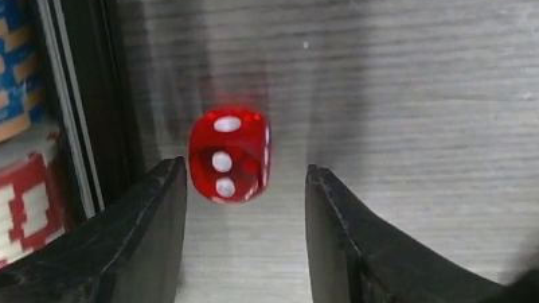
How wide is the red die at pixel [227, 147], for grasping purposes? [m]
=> Approx. 0.02 metres
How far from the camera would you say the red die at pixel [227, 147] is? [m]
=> Approx. 0.14 metres
